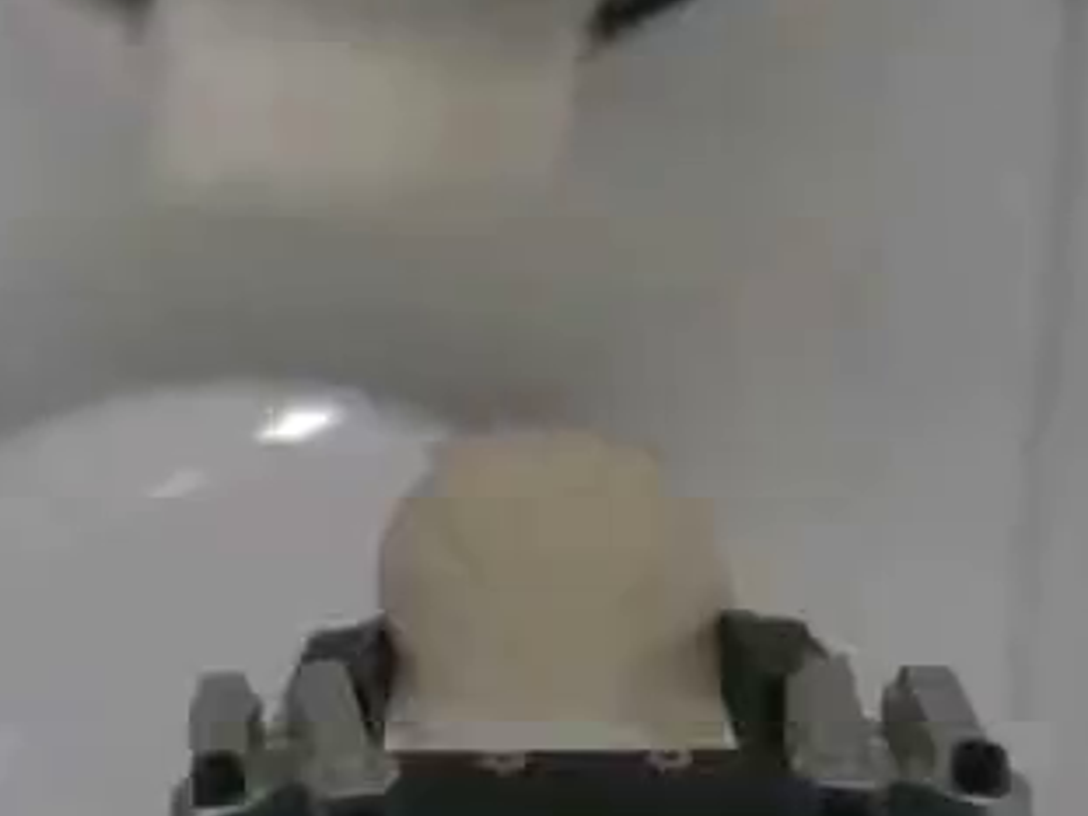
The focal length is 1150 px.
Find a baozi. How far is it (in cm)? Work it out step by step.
Location: (544, 572)
Endpoints: (379, 591), (729, 591)
Size in pixels = 729 - 379 = 350 px
True size ≈ 6.1 cm
Distance from the camera = focal length · true size / size in pixels = 1150 · 6.1 / 350 = 20.0 cm
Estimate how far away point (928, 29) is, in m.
0.47
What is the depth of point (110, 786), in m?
0.39
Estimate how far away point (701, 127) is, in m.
0.45
